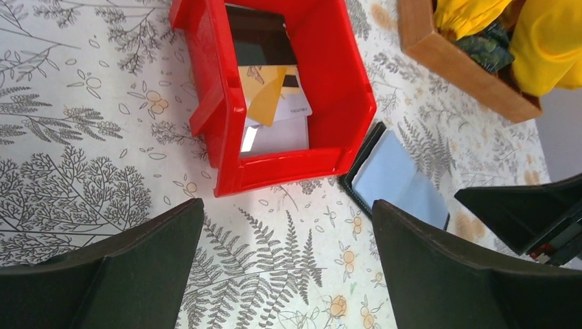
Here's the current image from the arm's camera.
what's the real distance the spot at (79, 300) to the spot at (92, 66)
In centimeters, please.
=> They're about 18.7 cm apart.
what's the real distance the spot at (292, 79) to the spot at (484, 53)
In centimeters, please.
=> They're about 33.6 cm apart.
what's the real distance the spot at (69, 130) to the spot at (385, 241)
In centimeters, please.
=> They're about 19.4 cm apart.
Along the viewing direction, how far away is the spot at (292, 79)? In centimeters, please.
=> That's 26.0 cm.
